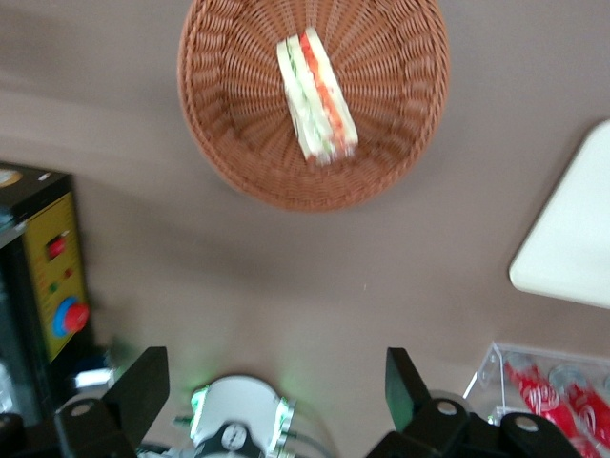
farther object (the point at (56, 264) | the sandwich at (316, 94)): the point at (56, 264)
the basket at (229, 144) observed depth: 462 mm
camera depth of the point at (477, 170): 496 mm
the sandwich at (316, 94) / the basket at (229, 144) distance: 141 mm
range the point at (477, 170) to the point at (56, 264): 582 mm
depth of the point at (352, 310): 614 mm
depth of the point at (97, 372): 601 mm
